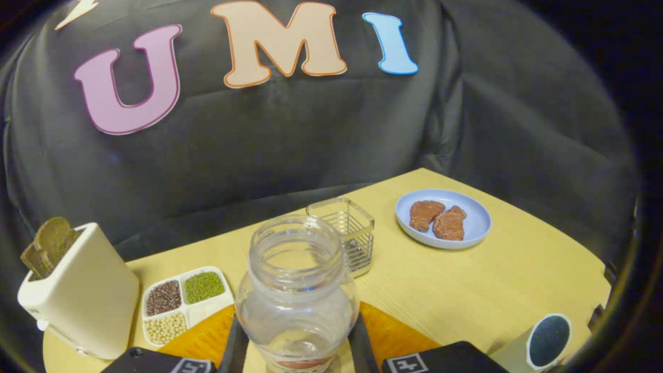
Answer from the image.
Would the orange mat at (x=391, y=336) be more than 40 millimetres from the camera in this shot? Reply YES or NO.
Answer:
YES.
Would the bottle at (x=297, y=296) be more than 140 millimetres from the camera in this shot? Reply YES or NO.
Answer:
NO.
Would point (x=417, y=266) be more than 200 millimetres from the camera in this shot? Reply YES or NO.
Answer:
YES.
